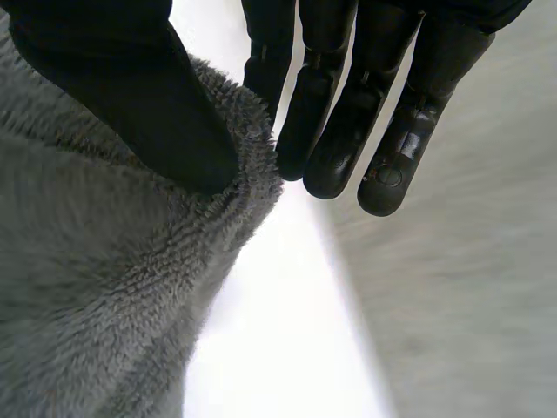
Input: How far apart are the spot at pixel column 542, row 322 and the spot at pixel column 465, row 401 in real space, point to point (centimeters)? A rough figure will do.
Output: Best guess: 15 cm.
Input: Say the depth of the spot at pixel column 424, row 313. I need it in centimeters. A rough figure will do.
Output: Roughly 51 cm.
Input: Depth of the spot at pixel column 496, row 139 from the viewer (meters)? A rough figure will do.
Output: Maybe 0.50 m.
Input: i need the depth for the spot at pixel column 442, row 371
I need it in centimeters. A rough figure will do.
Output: Approximately 48 cm.
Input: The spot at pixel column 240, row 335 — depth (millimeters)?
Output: It's about 309 mm away.
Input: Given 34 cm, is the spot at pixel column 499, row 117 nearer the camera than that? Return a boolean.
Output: false
